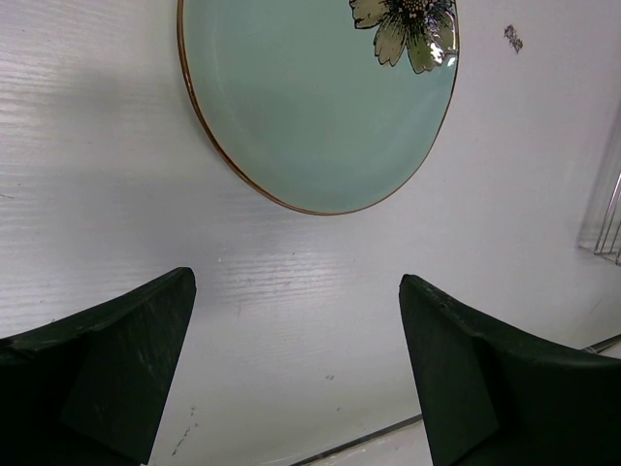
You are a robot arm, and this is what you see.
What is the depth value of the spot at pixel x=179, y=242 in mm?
~234 mm
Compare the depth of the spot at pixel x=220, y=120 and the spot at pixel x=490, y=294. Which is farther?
The spot at pixel x=490, y=294
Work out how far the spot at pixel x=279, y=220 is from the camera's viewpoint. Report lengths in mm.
~264 mm
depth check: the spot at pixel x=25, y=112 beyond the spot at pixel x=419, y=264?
No
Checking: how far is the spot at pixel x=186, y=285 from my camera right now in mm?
~144 mm
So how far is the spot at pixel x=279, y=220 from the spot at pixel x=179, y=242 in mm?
~68 mm
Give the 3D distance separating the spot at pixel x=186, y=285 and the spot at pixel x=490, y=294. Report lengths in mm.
~375 mm
